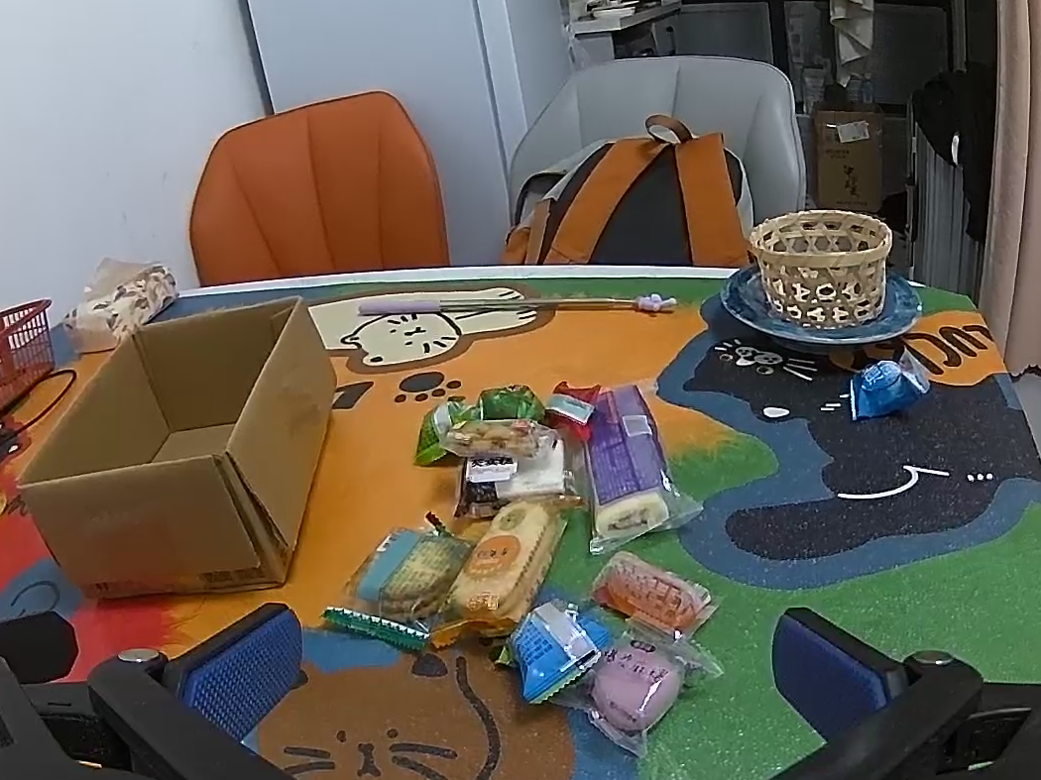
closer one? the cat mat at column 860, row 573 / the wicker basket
The cat mat

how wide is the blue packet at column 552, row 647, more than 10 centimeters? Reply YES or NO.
NO

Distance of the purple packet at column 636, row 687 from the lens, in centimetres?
Approximately 30.1 centimeters

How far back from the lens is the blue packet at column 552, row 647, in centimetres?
Approximately 31.9 centimeters

